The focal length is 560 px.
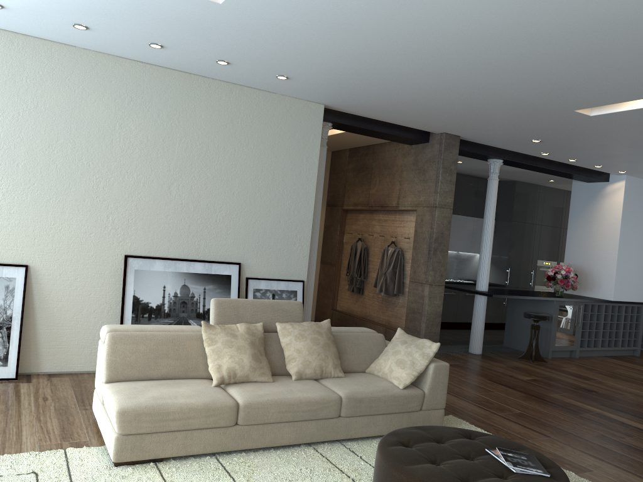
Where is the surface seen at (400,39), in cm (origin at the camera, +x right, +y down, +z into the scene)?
(58, -147, 407)

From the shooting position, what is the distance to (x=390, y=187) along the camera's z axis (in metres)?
8.10

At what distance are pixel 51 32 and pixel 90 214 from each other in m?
1.60

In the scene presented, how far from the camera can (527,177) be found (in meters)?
10.5

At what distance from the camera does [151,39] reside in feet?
15.2

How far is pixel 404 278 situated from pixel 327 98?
294 centimetres

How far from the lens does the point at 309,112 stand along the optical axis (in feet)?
20.4

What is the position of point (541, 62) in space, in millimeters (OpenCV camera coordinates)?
(1679, -1363, 4247)

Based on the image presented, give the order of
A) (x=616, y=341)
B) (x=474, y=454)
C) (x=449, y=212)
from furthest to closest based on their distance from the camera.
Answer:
(x=616, y=341) > (x=449, y=212) > (x=474, y=454)

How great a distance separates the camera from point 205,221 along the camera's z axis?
18.8 feet

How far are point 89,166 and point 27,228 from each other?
2.53 ft

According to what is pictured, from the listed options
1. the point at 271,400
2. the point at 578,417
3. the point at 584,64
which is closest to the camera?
the point at 271,400

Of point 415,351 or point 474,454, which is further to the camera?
point 415,351

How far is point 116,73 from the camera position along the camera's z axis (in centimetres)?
523

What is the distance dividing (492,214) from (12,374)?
642 centimetres

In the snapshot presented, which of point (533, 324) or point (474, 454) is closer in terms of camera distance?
point (474, 454)

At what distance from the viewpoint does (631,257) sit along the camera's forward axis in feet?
30.4

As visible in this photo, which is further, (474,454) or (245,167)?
(245,167)

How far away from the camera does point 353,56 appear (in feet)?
14.9

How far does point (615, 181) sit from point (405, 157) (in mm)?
3917

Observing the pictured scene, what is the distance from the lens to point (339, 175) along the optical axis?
943cm

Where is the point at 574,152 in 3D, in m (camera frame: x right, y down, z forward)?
(3.48, -1.21, 7.64)

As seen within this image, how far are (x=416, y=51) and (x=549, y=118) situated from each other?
2344 mm
